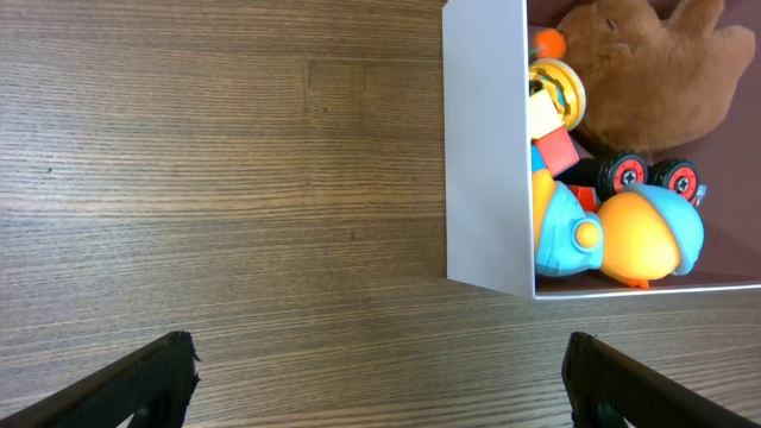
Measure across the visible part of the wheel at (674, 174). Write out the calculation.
Real span: about 3.1 cm
Opposite edges: (653, 165), (698, 185)
Span in pixels = sqrt((698 - 653)^2 + (185 - 165)^2) = 49 px
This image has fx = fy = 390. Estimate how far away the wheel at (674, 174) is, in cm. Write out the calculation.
Distance from the camera = focal length * real span / span in pixels = 390 * 3.1 / 49 = 24.7 cm
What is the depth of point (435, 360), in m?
0.258
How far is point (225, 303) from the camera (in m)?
0.226
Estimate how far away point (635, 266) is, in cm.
19.2
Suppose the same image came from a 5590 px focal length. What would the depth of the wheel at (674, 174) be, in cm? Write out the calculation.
Distance from the camera = focal length * real span / span in pixels = 5590 * 3.1 / 49 = 353.7 cm
